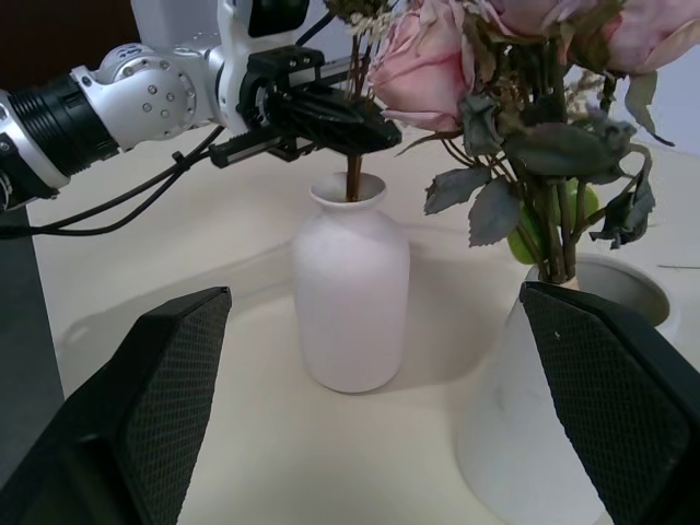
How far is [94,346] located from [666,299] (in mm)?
360

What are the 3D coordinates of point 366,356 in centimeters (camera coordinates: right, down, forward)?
(1.4, 5.9, 27.3)

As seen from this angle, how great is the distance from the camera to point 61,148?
0.251 metres

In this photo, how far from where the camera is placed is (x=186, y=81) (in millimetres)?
267

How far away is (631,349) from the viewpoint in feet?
0.219

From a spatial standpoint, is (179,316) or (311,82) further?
(311,82)

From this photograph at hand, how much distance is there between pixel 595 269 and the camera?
0.613ft

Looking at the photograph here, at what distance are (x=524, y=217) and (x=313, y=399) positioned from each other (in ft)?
0.610

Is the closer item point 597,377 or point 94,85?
point 597,377

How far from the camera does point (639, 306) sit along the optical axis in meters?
0.178

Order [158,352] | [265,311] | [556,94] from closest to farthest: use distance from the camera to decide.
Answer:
1. [158,352]
2. [556,94]
3. [265,311]

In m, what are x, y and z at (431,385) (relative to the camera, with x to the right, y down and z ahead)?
(0.059, 0.084, 0.295)

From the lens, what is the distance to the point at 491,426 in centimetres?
21.6

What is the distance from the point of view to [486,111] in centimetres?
14.1

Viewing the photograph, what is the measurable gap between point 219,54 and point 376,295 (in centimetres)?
17.5

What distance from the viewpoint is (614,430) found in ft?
0.225

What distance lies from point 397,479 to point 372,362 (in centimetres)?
6.9

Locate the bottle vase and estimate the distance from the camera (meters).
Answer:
(350,296), 0.252 meters
